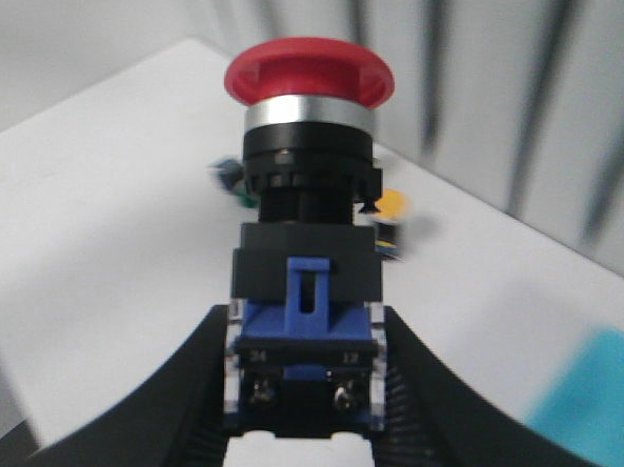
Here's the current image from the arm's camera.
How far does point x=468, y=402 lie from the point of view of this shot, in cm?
approx. 7.8 centimeters

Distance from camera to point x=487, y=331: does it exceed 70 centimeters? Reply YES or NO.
NO

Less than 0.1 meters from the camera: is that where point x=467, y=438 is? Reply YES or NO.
YES

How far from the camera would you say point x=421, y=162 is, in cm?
approx. 64.8 centimeters

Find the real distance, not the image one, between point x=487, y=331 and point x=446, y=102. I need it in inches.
approx. 9.3 inches

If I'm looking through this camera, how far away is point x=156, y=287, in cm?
approx. 58.1 centimeters

